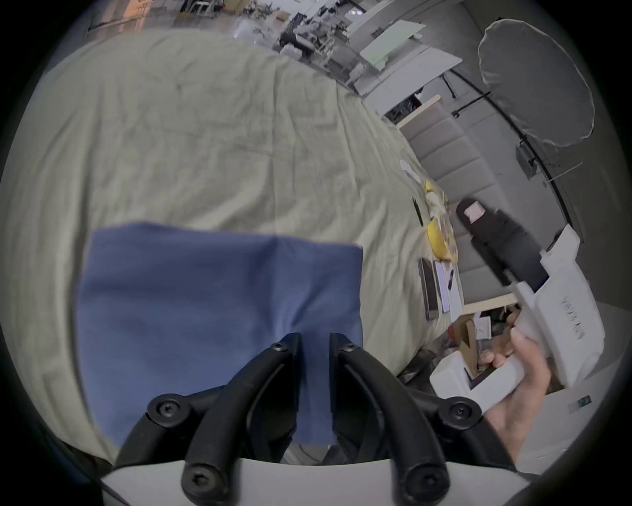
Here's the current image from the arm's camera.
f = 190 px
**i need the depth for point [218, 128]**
About 19.6 centimetres.

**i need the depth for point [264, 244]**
About 18.2 centimetres.

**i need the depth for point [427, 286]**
About 40.5 centimetres.

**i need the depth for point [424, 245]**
About 48.3 centimetres.

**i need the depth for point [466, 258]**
About 66.4 centimetres.

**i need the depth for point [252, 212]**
About 19.5 centimetres.

